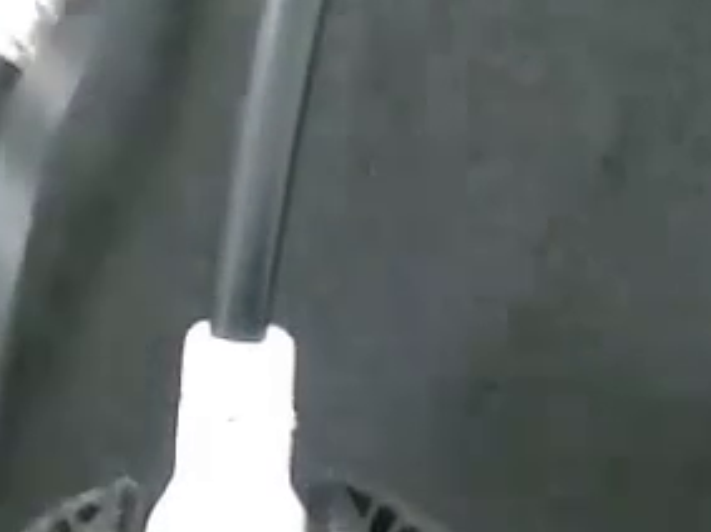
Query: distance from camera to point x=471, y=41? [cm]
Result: About 17.6cm
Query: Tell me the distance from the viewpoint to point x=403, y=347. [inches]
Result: About 6.7in
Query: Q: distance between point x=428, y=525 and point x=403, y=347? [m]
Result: About 0.056m
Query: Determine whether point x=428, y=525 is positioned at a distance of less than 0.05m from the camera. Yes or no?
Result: No
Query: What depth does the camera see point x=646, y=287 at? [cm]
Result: About 16.9cm
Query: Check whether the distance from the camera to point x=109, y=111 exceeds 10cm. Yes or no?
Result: Yes
